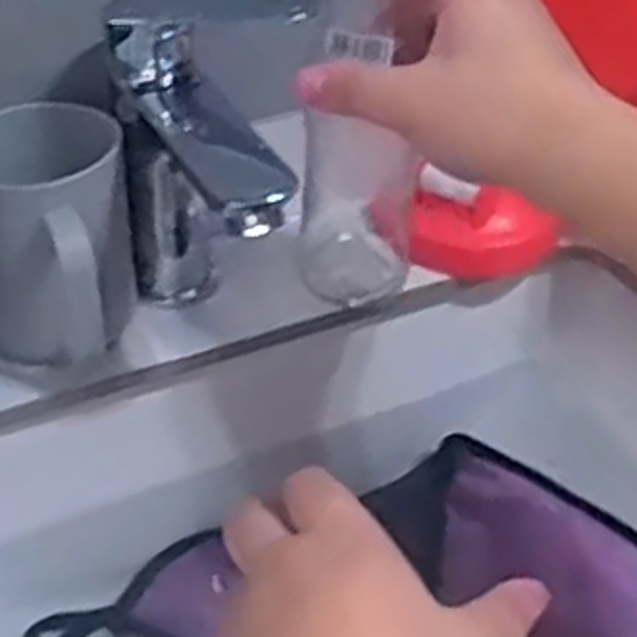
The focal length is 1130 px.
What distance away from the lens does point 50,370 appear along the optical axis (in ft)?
1.786

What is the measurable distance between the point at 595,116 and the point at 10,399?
0.295 metres

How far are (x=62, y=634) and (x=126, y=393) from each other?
0.397ft

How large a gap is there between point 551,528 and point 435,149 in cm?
22.6

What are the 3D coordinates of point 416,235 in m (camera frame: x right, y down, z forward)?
(0.052, -0.044, 0.610)

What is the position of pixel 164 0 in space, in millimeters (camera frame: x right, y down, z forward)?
(-71, -148, 515)

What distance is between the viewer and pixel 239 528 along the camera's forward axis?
0.448 metres

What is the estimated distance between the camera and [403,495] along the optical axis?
0.615m

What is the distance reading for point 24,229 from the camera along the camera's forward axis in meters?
0.501

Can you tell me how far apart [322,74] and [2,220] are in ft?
0.528

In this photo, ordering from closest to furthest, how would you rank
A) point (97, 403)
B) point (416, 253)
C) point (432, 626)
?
1. point (432, 626)
2. point (97, 403)
3. point (416, 253)

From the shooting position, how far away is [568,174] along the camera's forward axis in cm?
40.5

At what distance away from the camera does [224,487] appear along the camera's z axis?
61.0 cm

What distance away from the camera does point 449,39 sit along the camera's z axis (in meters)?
0.437

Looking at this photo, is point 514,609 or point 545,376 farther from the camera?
point 545,376

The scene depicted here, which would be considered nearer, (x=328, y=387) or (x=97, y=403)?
(x=97, y=403)

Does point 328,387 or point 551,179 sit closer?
point 551,179

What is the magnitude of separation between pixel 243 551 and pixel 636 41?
1.121 ft

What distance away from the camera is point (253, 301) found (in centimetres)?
59.6

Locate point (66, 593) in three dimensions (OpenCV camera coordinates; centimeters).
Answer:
(-12.7, 13.8, 58.0)

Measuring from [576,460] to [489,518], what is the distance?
0.071 m

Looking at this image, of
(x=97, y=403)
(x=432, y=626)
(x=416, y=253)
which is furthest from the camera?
(x=416, y=253)

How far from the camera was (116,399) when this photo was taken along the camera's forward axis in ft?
1.843
